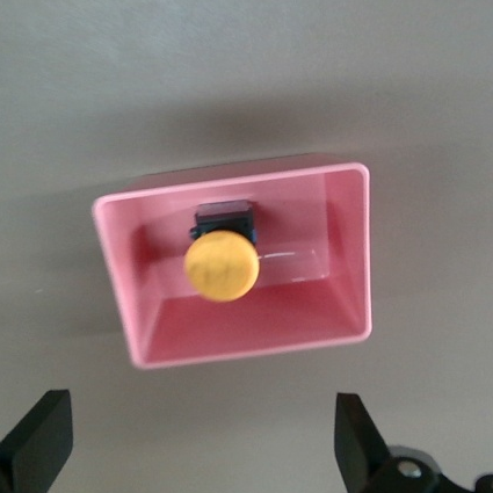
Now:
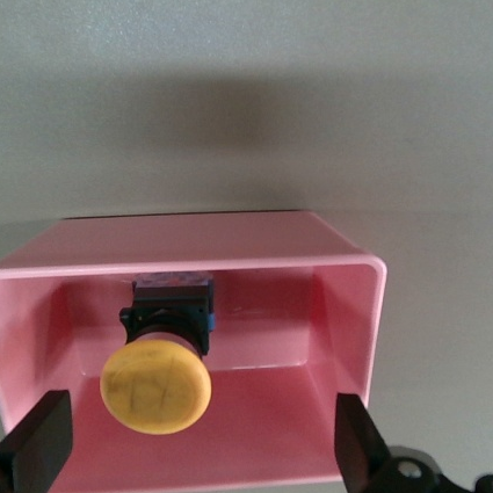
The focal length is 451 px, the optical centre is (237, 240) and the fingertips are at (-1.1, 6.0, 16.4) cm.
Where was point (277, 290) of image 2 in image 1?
[300, 217]
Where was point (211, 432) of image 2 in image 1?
[261, 320]
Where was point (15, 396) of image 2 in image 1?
[127, 287]
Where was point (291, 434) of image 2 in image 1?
[319, 317]
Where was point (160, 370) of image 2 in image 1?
[224, 250]
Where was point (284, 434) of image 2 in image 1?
[313, 317]
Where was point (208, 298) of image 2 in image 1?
[249, 218]
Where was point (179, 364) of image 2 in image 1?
[236, 245]
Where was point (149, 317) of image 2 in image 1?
[210, 228]
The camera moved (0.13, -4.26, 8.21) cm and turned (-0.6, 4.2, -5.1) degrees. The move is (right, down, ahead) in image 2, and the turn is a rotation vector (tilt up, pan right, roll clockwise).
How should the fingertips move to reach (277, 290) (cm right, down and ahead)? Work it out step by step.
In image 1: (300, 217)
Lens distortion: small
Without the rotation = (300, 217) rotated by (0.6, -4.2, 5.1) degrees = (269, 217)
Parallax in y = 217 − 290 = -73 px
Pixels from centre = 217 − 240 = -23 px
Depth = (focal length × move down − pixels from centre × move ahead) ÷ parallax = (451 × (-4.26) − (-23) × 8.21) ÷ (-73) = (-1921.26 − (-188.83)) ÷ (-73) = -1732.43 ÷ (-73) = 23.7 cm
Right of the camera = (x − centre x) × depth ÷ focal length = (277 − 237) × 23.7 ÷ 451 = 2.1 cm
Down from the camera = (y − centre y) × depth ÷ focal length = (290 − 240) × 23.7 ÷ 451 = 2.6 cm
From the fingertips = (right, down, depth) − fingertips = (2.1, 2.6, 23.7) − (-1.1, 6.0, 16.4) = (3.2, -3.4, 7.3) cm
Between the fingers? no
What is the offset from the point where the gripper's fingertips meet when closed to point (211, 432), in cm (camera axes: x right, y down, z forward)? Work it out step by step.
In image 1: (261, 320)
Lens distortion: small
Without the rotation = (261, 320) rotated by (0.6, -4.2, 5.1) degrees = (221, 315)
Parallax in y = 315 − 432 = -117 px
Pixels from centre = 315 − 240 = 75 px
Depth = (focal length × move down − pixels from centre × move ahead) ÷ parallax = (451 × (-4.26) − 75 × 8.21) ÷ (-117) = (-1921.26 − 615.75) ÷ (-117) = -2537.01 ÷ (-117) = 21.7 cm
Right of the camera = (x − centre x) × depth ÷ focal length = (211 − 237) × 21.7 ÷ 451 = -1.3 cm
Down from the camera = (y − centre y) × depth ÷ focal length = (432 − 240) × 21.7 ÷ 451 = 9.2 cm
From the fingertips = (right, down, depth) − fingertips = (-1.3, 9.2, 21.7) − (-1.1, 6.0, 16.4) = (-0.2, 3.2, 5.3) cm
Between the fingers? no
